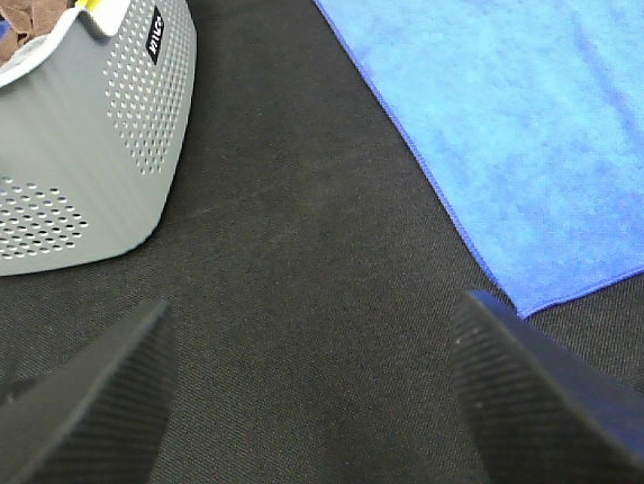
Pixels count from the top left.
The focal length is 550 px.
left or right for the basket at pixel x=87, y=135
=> Left.
